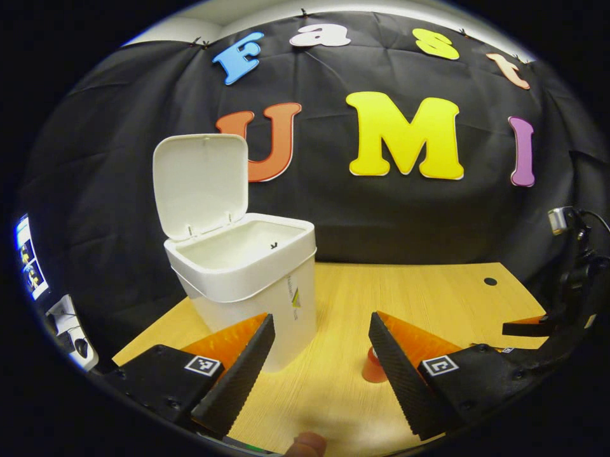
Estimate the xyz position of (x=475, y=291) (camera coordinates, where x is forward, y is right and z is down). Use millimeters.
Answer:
(415, 498, 210)

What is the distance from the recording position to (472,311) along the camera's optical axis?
1.138ft

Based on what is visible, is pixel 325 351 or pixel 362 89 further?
pixel 362 89

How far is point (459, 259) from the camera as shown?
0.544 m

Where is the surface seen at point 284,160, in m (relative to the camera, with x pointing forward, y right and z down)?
(0.553, -0.063, -0.222)

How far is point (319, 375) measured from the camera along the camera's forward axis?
0.915ft

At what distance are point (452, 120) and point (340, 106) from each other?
1.078ft

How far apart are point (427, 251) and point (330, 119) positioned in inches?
21.53

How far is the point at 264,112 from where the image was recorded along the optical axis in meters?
0.527

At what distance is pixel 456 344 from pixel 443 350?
0.380 metres

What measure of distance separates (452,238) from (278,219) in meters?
0.538

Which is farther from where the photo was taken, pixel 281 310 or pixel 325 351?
pixel 325 351

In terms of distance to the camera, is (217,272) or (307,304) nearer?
(217,272)

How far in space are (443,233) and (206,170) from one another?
63.9cm

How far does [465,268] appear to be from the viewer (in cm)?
53.6

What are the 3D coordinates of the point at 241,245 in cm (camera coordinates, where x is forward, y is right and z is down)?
(38.1, -12.5, 3.8)

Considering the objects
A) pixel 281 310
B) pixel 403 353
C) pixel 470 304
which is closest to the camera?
pixel 403 353

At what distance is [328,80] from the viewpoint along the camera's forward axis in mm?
455

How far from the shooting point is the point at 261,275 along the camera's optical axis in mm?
213

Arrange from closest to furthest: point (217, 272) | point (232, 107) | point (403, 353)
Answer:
point (403, 353)
point (217, 272)
point (232, 107)

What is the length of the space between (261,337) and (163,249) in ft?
2.598

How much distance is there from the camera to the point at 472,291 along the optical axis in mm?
418

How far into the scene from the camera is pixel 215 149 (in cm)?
30.6
